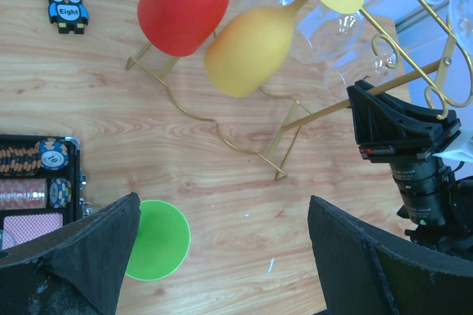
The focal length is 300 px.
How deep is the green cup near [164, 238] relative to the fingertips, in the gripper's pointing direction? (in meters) 0.073
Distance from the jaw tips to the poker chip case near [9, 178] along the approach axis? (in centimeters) 14.2
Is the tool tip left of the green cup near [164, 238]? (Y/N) N.
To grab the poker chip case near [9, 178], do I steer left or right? left
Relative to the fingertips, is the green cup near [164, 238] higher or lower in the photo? Lower.
